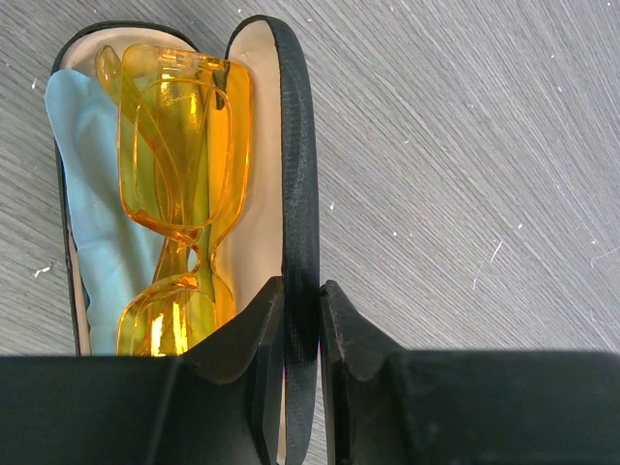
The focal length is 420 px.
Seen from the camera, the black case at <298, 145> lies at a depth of 11.8 cm.
